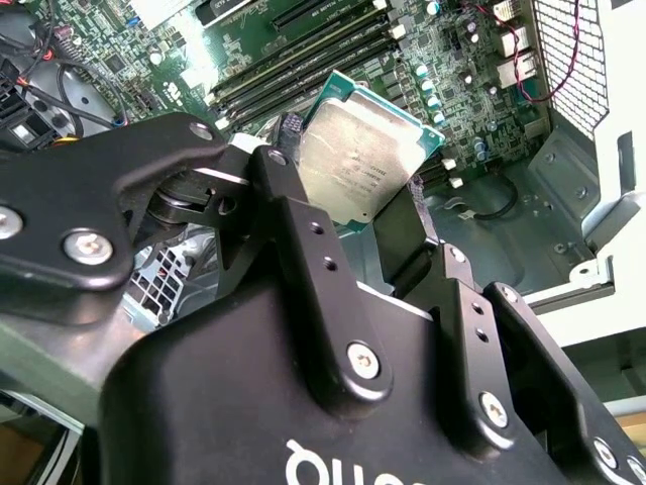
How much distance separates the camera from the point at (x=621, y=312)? 23.5 centimeters
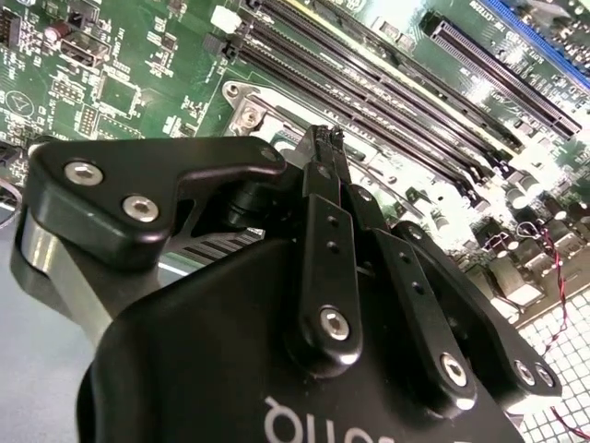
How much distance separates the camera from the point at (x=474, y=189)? 18.7 centimeters
